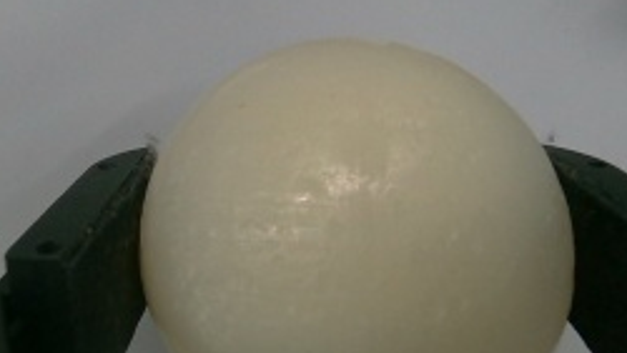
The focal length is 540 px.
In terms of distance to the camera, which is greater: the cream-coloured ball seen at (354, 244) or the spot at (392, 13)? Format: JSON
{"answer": "spot at (392, 13)"}
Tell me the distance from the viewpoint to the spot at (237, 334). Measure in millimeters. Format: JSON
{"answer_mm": 69}
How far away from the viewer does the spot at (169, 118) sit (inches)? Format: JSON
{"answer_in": 5.3}
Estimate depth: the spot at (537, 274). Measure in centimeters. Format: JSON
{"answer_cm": 7.5}
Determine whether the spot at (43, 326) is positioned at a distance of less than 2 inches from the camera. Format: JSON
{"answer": false}
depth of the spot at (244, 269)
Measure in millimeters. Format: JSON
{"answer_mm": 70}
